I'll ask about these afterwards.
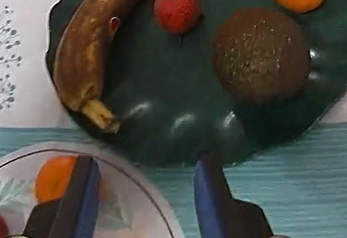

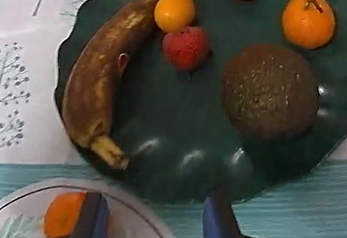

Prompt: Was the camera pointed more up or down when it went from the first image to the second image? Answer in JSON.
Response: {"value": "up"}

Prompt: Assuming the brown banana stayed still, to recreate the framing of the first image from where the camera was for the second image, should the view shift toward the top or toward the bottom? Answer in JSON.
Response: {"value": "toward the bottom"}

